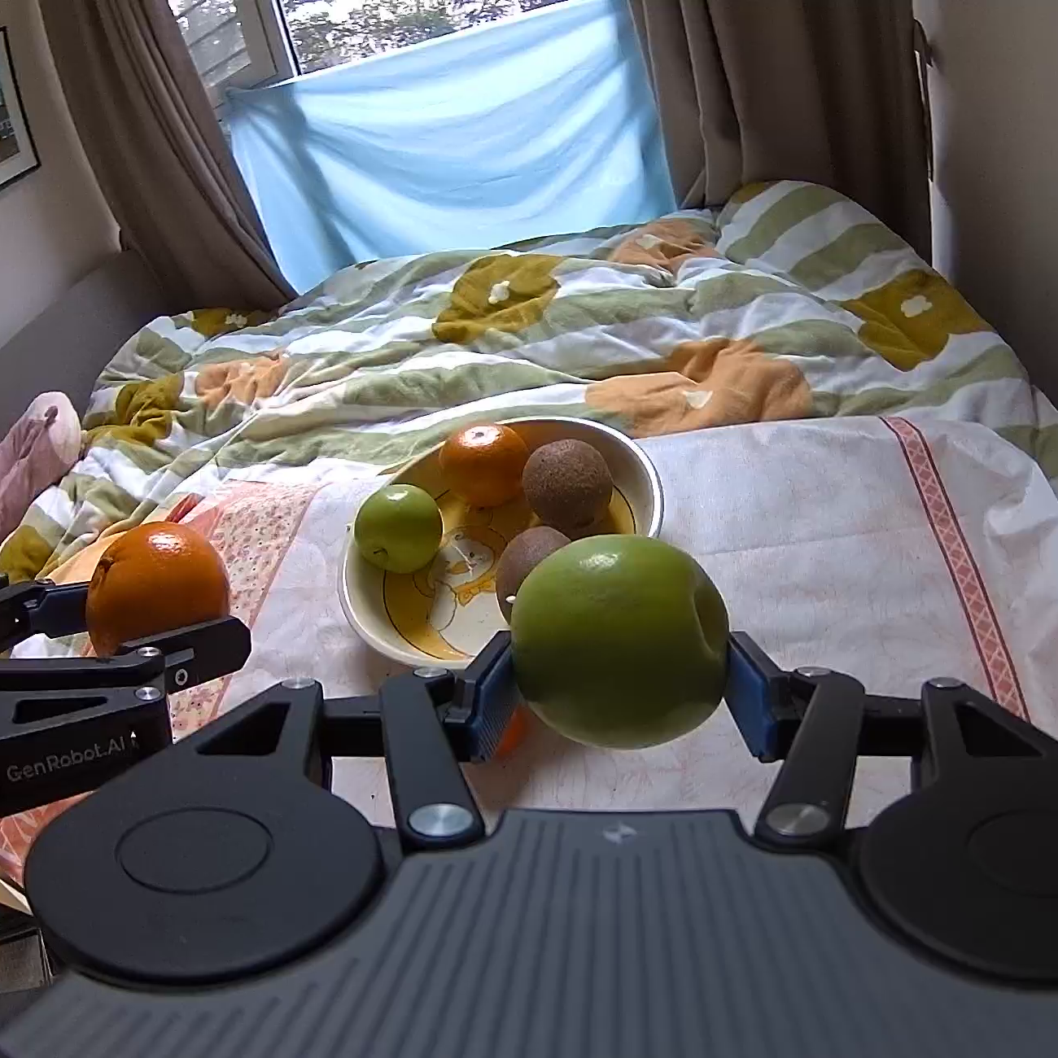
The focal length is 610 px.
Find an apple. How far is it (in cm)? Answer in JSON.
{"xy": [618, 626], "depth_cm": 11.2}
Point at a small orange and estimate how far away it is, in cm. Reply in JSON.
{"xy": [483, 461], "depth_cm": 37.6}
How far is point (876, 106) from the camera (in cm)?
106.3
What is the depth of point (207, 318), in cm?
131.7
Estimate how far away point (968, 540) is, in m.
0.313
